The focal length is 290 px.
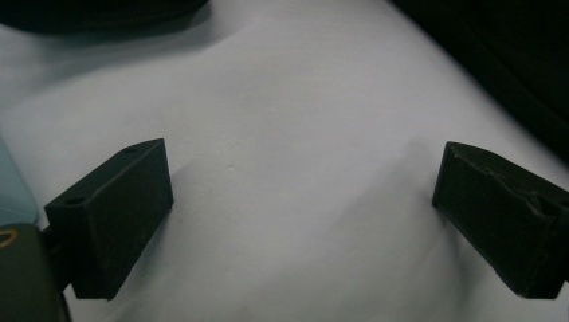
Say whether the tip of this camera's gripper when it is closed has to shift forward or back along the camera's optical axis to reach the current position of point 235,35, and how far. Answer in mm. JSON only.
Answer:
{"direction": "forward", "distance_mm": 23}

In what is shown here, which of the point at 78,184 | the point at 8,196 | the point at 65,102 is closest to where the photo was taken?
the point at 78,184

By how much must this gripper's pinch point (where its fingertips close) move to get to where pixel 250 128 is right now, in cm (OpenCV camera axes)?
(-1.8, -0.8, 0.3)

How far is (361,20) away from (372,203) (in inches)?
3.49

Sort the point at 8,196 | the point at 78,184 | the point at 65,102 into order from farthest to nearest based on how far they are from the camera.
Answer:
the point at 65,102 → the point at 8,196 → the point at 78,184

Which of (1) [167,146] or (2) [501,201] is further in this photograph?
(1) [167,146]

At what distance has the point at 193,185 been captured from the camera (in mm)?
101

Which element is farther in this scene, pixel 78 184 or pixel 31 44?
pixel 31 44

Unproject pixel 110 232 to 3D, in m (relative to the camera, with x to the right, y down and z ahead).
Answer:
(-0.038, 0.016, 0.063)

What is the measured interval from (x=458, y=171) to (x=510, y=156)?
47 millimetres

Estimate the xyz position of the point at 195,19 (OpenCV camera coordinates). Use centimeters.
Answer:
(-4.1, -6.6, 13.4)

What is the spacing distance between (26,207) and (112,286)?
0.181 feet

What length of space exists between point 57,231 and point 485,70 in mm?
157

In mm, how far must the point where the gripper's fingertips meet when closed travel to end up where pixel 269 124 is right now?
15

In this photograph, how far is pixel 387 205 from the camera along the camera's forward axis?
3.92 inches

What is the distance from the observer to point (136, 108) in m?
0.113

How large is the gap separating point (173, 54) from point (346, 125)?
80 millimetres

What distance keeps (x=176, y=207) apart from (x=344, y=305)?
6.1 cm

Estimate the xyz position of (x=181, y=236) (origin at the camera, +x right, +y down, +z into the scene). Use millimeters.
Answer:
(-33, 24, 93)

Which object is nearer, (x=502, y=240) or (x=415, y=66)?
(x=502, y=240)

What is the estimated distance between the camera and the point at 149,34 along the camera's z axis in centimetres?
13.0

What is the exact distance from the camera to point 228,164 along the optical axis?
0.342ft

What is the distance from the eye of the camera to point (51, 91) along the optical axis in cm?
11.5

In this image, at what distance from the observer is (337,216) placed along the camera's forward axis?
9.7cm

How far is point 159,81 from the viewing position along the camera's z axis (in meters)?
0.119

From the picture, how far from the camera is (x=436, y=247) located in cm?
9.4

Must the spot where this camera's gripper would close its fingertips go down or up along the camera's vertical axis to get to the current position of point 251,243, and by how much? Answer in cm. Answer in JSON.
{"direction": "down", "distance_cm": 3.1}
